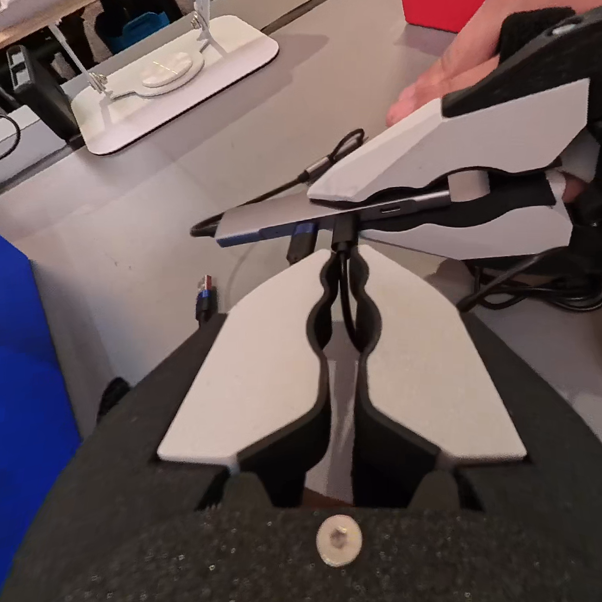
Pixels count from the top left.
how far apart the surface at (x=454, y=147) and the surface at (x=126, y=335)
approximately 23.1 cm
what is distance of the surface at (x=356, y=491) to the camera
approximately 17.1 cm
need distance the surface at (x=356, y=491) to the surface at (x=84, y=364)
approximately 19.1 cm
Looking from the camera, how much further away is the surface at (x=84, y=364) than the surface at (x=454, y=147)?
approximately 14.5 cm
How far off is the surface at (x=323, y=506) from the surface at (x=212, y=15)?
approximately 59.1 cm
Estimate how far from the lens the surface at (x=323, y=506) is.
approximately 17.3 cm
